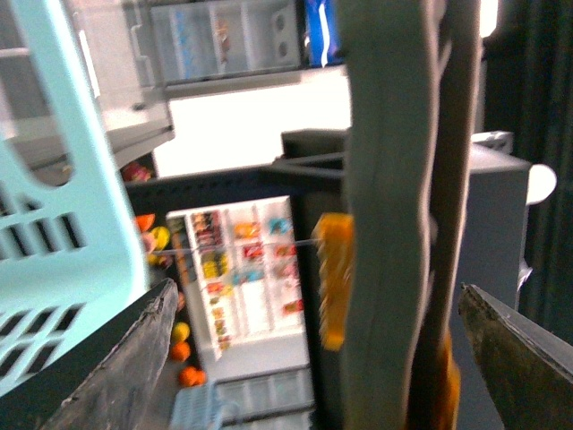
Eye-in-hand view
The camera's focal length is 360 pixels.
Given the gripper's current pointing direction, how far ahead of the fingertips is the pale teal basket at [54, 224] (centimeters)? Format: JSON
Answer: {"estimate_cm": 11.9}
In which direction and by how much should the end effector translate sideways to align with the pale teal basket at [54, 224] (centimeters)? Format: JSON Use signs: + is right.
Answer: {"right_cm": -15.8}
